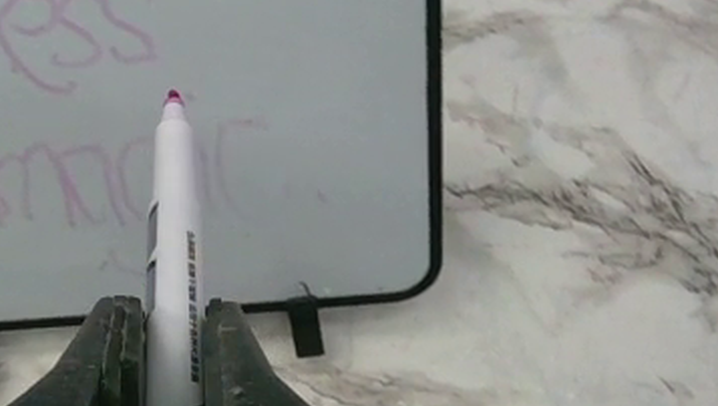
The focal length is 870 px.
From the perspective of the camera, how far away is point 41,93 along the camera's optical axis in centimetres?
32.4

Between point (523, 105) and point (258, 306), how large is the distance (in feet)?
0.573

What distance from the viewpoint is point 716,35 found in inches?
18.89

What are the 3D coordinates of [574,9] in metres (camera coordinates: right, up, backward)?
(0.110, 0.102, -0.484)

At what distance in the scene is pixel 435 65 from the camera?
0.330 metres

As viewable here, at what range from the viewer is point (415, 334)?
16.19 inches

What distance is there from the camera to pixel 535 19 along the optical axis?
0.481 m

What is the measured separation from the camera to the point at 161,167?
165mm

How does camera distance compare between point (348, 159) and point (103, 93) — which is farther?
point (348, 159)

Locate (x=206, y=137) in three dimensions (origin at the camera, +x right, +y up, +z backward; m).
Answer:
(-0.060, 0.026, -0.339)

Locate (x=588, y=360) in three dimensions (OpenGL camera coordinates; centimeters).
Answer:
(10.0, -7.0, -41.0)

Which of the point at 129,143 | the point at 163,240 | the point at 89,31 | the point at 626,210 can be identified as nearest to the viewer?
the point at 163,240

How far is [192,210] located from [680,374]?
0.311m

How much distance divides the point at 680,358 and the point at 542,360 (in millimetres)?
60

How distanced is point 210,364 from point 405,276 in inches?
10.52

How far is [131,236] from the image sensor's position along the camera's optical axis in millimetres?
361

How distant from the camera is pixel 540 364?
408 mm

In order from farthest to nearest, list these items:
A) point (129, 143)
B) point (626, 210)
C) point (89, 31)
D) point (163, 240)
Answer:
1. point (626, 210)
2. point (129, 143)
3. point (89, 31)
4. point (163, 240)

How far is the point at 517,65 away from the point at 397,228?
146 millimetres

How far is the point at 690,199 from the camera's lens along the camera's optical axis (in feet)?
1.454

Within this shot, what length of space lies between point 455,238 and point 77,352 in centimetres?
32.9
